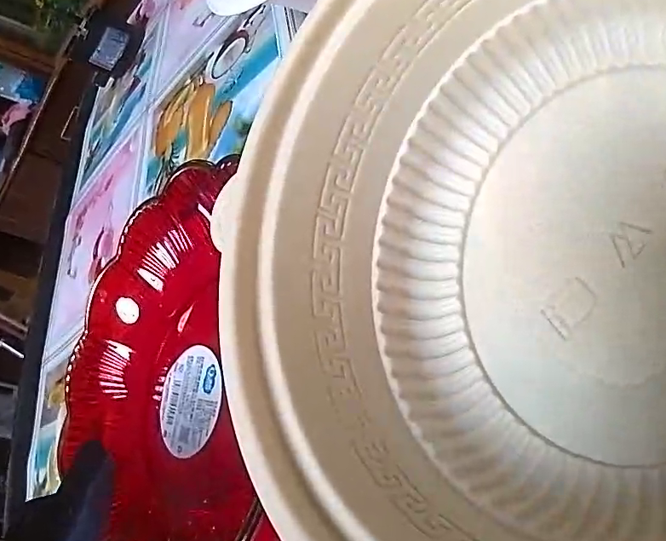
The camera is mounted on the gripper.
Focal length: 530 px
[request] Who's farther from the camera here, point (x=72, y=410) or point (x=558, y=112)?
[reply] Point (x=72, y=410)
[request] Can you tell how far point (x=165, y=31) is from the camera? (in centimeters)
[reply] About 39.8 cm
[request] What's the camera's distance to point (x=49, y=437)? (in centimeters)
[reply] About 30.1 cm
[request] the depth at point (x=570, y=84)? (in centimeters)
[reply] About 11.6 cm
